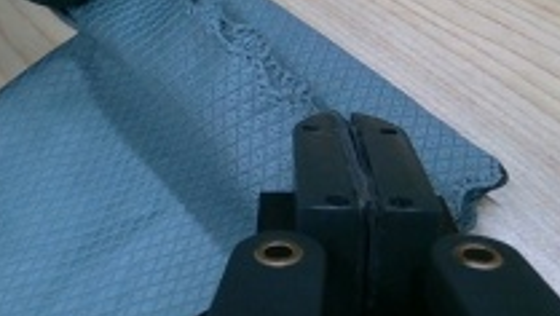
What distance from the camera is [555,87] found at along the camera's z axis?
14.9 centimetres

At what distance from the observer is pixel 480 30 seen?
0.531ft

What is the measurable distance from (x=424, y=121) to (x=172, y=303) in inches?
2.59

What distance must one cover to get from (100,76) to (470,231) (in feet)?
0.346

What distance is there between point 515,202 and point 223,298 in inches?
3.73

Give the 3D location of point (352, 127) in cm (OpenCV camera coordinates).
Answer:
(1.3, -0.5, 10.3)

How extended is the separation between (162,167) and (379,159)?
6.9 centimetres

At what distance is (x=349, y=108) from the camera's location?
12.9cm

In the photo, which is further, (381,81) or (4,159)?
(4,159)

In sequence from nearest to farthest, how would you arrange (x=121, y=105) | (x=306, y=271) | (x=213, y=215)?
(x=306, y=271), (x=213, y=215), (x=121, y=105)

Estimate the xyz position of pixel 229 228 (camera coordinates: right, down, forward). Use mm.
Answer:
(-11, 16, 128)

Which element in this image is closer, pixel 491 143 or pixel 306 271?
pixel 306 271

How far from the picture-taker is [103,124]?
15.8cm

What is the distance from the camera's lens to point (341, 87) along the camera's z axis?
0.133 meters

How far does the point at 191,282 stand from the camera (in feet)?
0.407

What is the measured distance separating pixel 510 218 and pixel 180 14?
0.089 m

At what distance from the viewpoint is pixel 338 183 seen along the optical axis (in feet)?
0.269

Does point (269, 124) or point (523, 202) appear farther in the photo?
point (523, 202)

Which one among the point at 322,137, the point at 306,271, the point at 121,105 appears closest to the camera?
the point at 306,271

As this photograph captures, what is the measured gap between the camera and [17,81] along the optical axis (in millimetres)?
173

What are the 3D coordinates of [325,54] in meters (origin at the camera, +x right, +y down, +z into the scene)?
(0.011, -0.025, 0.142)

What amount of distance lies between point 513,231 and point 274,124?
0.062 metres

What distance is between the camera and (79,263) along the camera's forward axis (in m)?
0.133
